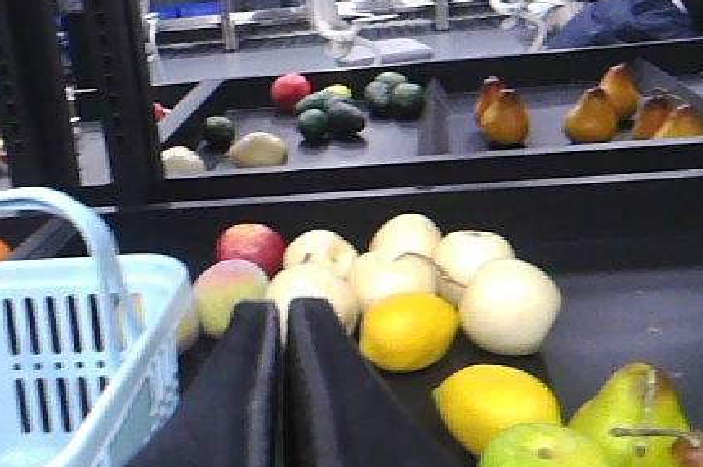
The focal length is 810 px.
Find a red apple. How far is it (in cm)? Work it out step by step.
Position in the image: (252, 242)
Opposite edges: (220, 236), (282, 254)
Size in pixels = sqrt((282 - 220)^2 + (254 - 236)^2) = 65 px
Real size: about 6.8 cm
Depth = focal length * real size / size in pixels = 810 * 6.8 / 65 = 84.7 cm
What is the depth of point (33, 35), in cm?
100.6
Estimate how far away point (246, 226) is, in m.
0.880
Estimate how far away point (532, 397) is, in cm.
54.5
